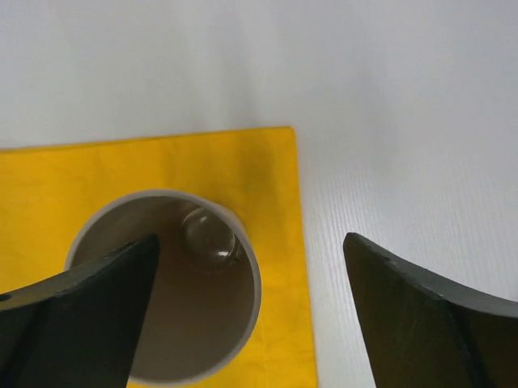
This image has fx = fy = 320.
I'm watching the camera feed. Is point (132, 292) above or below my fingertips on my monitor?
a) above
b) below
b
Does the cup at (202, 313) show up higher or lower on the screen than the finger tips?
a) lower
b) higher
a
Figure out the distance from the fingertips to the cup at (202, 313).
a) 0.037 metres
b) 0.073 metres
b
